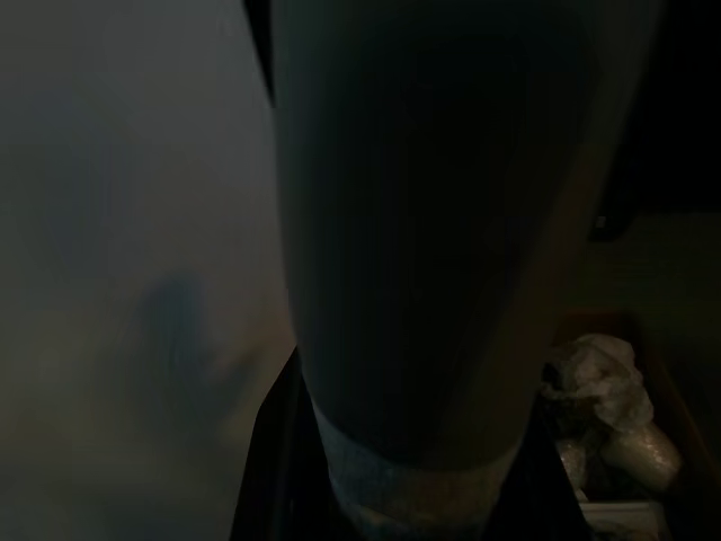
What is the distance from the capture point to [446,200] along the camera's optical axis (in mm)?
64

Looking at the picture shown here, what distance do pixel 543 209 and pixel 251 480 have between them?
58 mm

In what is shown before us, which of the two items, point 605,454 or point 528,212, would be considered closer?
point 528,212

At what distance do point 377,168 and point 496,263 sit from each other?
22 mm

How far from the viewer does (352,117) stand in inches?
2.60

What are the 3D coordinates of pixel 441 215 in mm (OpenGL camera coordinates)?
(10, 8, -64)

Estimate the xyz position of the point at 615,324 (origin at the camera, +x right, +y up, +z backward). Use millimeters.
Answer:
(444, -93, -808)

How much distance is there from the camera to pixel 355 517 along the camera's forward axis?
0.206ft

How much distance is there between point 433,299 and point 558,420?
2.383ft

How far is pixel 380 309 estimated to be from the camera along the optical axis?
0.069 m

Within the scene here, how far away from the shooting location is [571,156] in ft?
0.223

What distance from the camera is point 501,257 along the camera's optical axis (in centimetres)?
6.8

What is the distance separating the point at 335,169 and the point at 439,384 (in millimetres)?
36

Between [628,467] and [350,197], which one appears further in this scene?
[628,467]

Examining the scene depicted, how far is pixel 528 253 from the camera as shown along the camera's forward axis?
7.0cm

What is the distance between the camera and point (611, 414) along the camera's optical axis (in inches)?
24.60

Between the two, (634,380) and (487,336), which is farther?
(634,380)

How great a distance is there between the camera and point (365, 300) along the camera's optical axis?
69 millimetres

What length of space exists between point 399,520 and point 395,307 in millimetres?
29

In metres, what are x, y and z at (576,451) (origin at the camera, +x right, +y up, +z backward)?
(0.294, -0.253, -0.637)

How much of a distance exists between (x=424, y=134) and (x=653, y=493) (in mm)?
750
